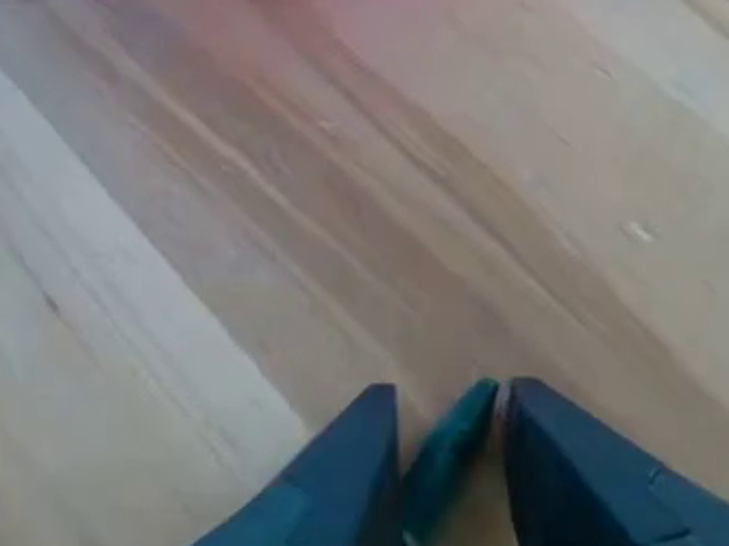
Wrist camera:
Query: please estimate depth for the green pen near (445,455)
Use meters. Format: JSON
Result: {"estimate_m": 0.095}
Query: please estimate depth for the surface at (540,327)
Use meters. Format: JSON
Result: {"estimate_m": 0.101}
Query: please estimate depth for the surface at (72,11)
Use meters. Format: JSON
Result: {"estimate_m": 0.125}
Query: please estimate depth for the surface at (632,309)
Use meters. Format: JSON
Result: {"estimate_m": 0.100}
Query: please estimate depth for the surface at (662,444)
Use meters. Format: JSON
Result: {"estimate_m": 0.095}
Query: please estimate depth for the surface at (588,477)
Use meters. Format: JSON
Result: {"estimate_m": 0.071}
